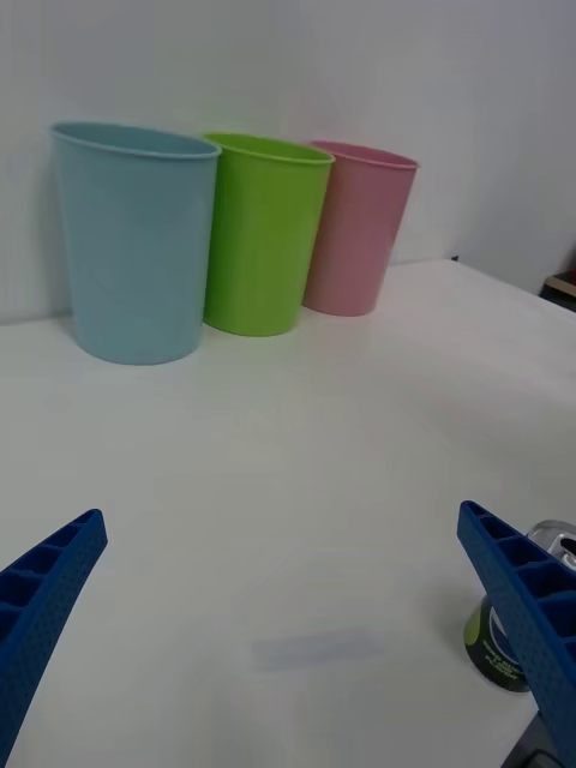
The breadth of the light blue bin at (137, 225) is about 0.14 metres.
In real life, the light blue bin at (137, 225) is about 0.26 metres long.
